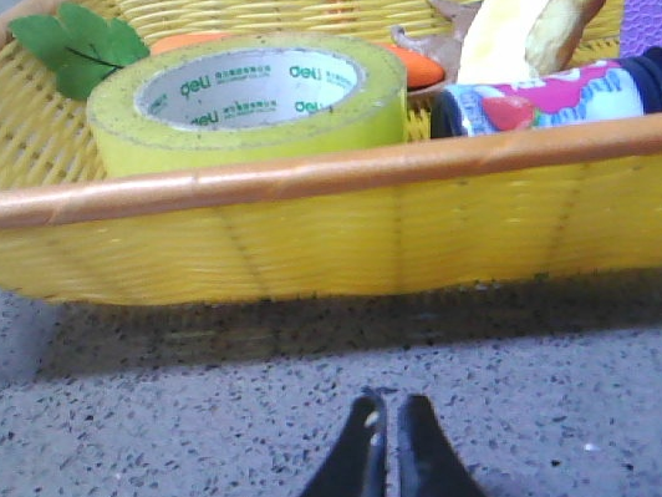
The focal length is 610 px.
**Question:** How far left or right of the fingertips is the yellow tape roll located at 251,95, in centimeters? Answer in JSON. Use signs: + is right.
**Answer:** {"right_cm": -5.5}

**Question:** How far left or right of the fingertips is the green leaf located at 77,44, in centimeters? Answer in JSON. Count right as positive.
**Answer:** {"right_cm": -14.4}

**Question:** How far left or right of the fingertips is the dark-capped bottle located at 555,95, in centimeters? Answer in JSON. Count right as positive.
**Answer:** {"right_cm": 5.7}

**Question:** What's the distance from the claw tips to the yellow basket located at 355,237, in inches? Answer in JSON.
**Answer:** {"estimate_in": 2.6}

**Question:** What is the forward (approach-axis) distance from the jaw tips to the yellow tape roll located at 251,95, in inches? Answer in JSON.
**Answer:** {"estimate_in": 6.8}

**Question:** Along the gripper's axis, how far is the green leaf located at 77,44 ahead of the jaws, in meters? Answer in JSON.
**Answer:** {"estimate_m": 0.215}

